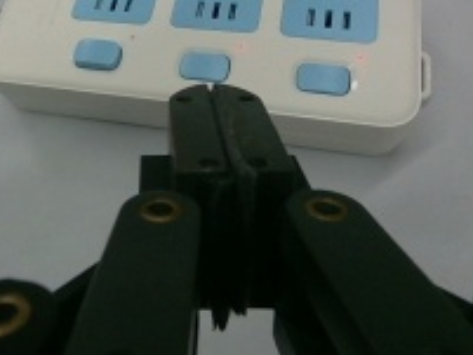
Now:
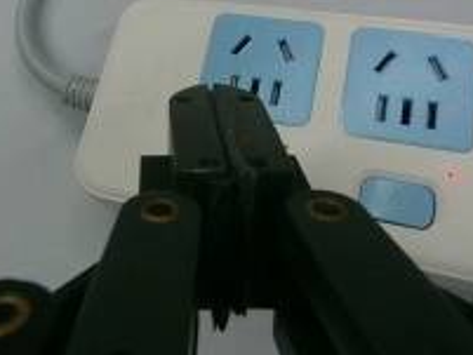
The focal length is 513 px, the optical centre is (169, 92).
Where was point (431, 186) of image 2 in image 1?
[228, 55]
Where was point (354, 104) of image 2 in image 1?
[181, 7]
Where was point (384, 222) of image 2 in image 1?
[195, 80]
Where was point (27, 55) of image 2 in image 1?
out of view
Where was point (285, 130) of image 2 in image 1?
[133, 27]
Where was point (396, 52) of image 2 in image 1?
out of view
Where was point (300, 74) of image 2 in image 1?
out of view
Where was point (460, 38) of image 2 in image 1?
out of view
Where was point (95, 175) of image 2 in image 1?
out of view
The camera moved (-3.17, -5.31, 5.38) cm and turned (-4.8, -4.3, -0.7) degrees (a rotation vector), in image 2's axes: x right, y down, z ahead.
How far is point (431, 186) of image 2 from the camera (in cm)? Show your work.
Match in image 1: (228, 55)
Lens distortion: small
Corrected for the turn = (228, 55) rotated by (4.8, 4.3, 0.7) degrees = (269, 12)
Shift in y = 12 - 186 = -174 px
Pixels from centre = 12 - 92 = -80 px
Depth = (focal length · move down - pixels from centre · move ahead) / shift = (513 · (-5.31) - (-80) · 5.38) / (-174) = (-2724.03 - (-430.4)) / (-174) = -2293.63 / (-174) = 13.2 cm
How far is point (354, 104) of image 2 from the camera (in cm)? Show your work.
Match in image 1: (181, 7)
Lens distortion: small
Corrected for the turn = (181, 7) rotated by (4.8, 4.3, 0.7) degrees = (222, -38)
Shift in y = -38 - 104 = -142 px
Pixels from centre = -38 - 92 = -130 px
Depth = (focal length · move down - pixels from centre · move ahead) / shift = (513 · (-5.31) - (-130) · 5.38) / (-142) = (-2724.03 - (-699.4)) / (-142) = -2024.63 / (-142) = 14.3 cm
